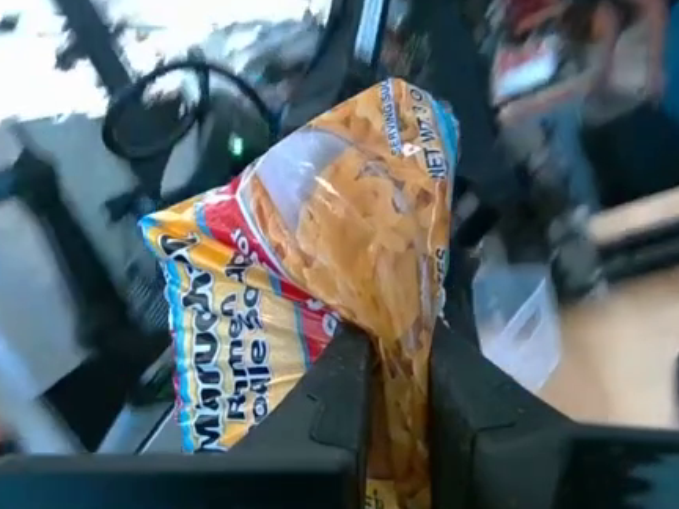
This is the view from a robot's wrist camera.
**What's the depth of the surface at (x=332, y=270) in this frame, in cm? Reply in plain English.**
The surface at (x=332, y=270) has a depth from the camera of 10.5 cm.

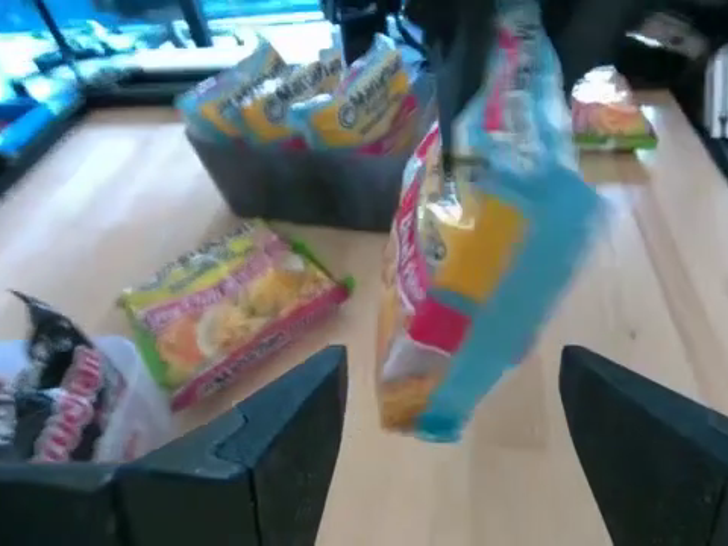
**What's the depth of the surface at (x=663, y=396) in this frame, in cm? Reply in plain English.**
The surface at (x=663, y=396) has a depth from the camera of 7.4 cm.

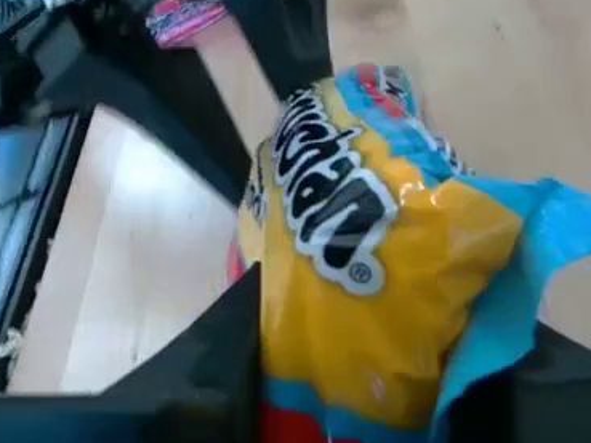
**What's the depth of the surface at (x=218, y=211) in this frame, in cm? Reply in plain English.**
The surface at (x=218, y=211) has a depth from the camera of 24.1 cm.

